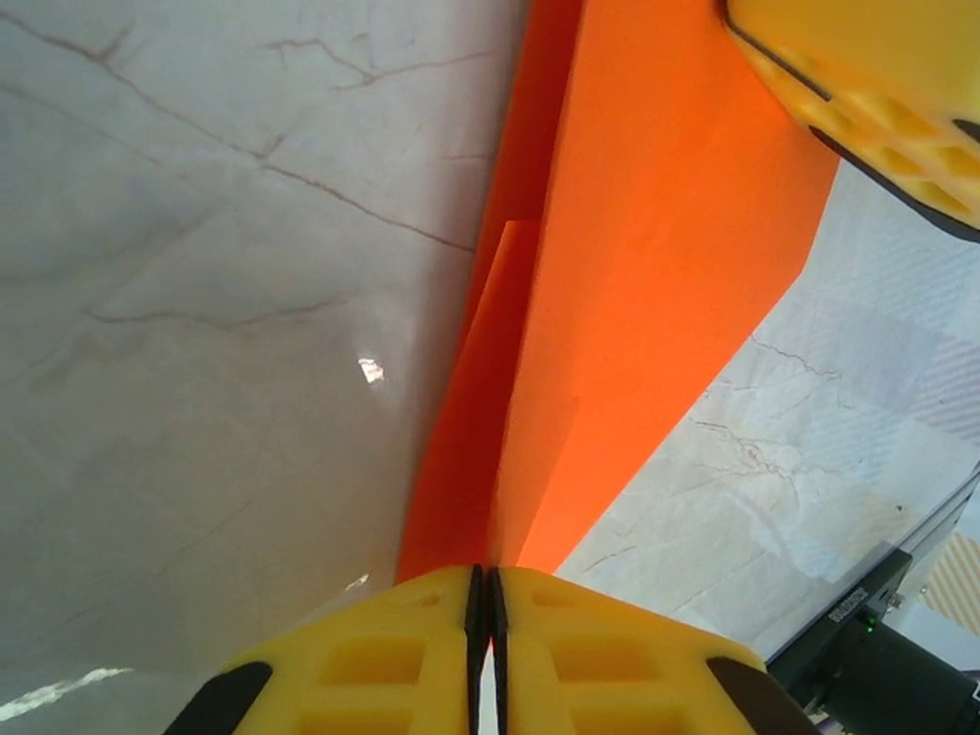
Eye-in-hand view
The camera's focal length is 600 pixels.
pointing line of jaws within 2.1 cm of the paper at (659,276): no
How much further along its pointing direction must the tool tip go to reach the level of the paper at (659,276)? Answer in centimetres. ~3.6 cm
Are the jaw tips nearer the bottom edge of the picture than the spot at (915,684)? no
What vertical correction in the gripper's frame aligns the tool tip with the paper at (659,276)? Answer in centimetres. up 4.0 cm
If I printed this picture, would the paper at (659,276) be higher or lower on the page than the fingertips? higher
